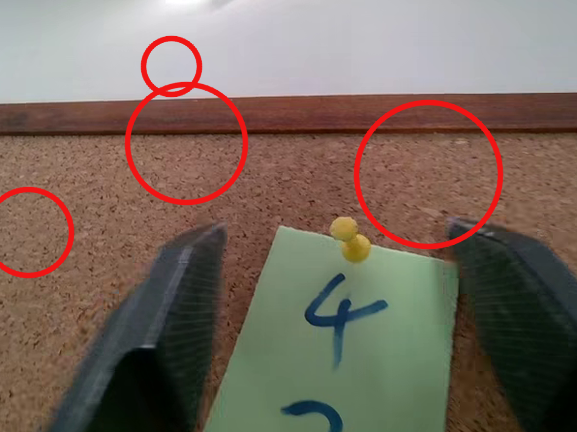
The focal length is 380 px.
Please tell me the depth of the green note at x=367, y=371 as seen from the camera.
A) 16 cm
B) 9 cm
B
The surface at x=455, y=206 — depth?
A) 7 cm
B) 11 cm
B
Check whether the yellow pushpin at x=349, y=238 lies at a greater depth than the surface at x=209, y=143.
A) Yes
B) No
B
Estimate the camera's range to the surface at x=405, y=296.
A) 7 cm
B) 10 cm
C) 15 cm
B
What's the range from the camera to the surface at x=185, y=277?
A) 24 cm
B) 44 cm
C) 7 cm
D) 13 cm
C
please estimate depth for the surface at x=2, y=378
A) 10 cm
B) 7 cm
A
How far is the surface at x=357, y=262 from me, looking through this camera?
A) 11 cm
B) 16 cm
A
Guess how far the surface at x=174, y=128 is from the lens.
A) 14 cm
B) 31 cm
A
